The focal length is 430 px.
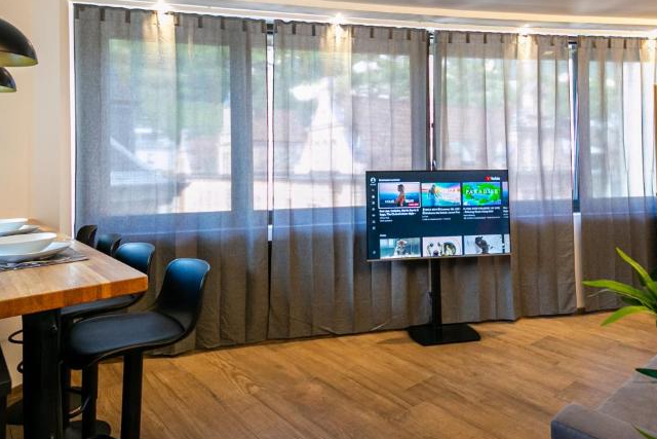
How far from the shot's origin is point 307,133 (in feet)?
10.8

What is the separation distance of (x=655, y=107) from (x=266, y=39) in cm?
340

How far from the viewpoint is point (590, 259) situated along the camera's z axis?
382 cm

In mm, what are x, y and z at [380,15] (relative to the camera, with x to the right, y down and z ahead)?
(432, -1660, 3410)

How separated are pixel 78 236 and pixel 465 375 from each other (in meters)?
2.47

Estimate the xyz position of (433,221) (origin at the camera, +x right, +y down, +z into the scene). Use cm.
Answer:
(82, 1, 329)

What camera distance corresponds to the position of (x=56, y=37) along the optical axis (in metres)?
2.85

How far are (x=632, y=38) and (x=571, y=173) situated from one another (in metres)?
1.38

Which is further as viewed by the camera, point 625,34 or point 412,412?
point 625,34

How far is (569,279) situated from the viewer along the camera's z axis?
3.76m

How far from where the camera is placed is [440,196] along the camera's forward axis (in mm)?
3293

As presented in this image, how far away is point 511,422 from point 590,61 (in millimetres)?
3199

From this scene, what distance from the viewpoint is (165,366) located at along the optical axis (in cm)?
298

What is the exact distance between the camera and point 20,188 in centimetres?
282

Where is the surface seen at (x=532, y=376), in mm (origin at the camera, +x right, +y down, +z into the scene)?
(1270, 967, 2677)

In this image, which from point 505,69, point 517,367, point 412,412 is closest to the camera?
point 412,412

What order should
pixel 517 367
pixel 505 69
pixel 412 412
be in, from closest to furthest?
1. pixel 412 412
2. pixel 517 367
3. pixel 505 69

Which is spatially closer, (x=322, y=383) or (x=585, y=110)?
(x=322, y=383)

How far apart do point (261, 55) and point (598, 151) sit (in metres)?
3.06

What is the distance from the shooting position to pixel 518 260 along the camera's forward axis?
3.71 m

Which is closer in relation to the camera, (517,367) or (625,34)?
(517,367)

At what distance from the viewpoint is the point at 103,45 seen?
294cm

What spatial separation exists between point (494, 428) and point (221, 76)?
9.23 feet
